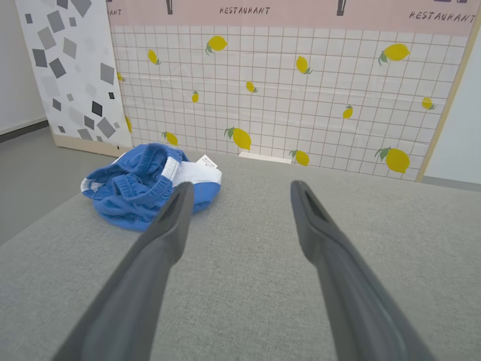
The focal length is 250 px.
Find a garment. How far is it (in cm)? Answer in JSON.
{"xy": [129, 187], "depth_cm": 30.3}
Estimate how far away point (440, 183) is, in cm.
102.1
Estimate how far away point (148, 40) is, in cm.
97.3
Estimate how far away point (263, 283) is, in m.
0.24
